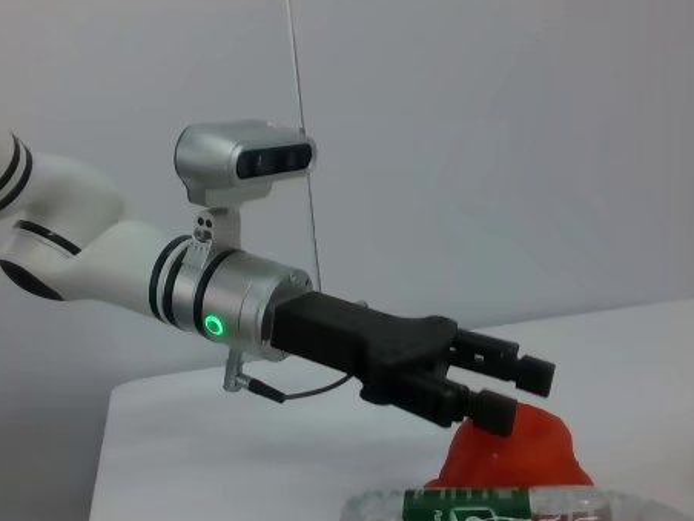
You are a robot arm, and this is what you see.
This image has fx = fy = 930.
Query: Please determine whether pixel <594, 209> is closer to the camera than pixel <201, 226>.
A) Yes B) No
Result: B
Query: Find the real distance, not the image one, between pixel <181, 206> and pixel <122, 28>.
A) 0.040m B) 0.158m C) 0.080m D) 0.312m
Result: B
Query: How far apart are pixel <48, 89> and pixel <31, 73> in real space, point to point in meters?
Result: 0.019m.
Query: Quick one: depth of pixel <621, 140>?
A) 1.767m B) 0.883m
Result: B
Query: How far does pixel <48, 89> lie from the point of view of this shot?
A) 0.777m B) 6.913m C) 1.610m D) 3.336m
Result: A
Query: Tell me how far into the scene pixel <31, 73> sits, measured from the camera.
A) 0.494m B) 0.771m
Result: B
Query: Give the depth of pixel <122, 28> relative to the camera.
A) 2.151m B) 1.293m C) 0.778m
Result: C
